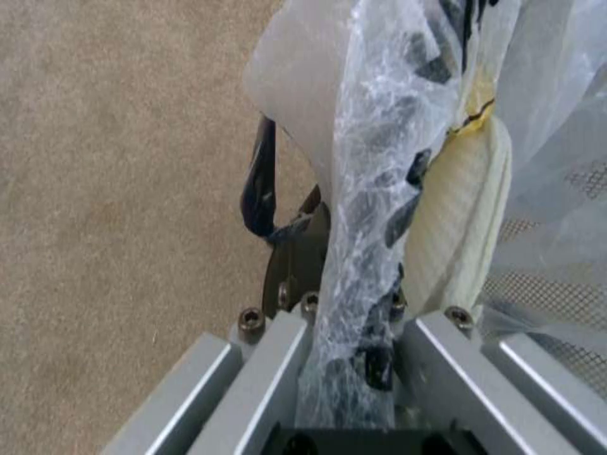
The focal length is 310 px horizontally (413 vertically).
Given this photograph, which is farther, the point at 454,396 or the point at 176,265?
the point at 176,265

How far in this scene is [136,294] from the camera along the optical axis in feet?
1.12

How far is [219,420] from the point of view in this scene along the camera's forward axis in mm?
63

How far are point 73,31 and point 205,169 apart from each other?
24.8 cm

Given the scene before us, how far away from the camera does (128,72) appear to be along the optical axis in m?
0.43

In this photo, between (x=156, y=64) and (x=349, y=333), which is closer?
(x=349, y=333)

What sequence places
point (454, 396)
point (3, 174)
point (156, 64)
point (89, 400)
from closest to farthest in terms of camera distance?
point (454, 396)
point (89, 400)
point (3, 174)
point (156, 64)

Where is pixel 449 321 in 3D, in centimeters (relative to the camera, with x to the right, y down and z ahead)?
(4.2, 2.0, 8.9)

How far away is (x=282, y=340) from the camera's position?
8.4 centimetres

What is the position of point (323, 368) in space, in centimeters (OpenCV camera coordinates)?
(0.6, 2.9, 8.7)

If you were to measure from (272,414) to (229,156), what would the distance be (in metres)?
0.39

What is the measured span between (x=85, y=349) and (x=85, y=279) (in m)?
0.06

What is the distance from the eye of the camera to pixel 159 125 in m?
0.42

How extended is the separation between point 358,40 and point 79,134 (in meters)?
0.44

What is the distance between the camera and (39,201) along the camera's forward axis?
35.8cm

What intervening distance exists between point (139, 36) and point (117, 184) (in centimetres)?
18.7

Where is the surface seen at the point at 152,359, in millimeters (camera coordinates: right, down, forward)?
(-161, 103, 324)

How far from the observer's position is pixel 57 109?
397mm

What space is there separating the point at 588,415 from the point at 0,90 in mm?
577

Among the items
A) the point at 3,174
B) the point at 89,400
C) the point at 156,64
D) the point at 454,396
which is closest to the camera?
the point at 454,396

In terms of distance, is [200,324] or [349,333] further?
[200,324]

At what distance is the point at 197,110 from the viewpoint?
439mm

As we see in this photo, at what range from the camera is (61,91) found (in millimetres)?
405
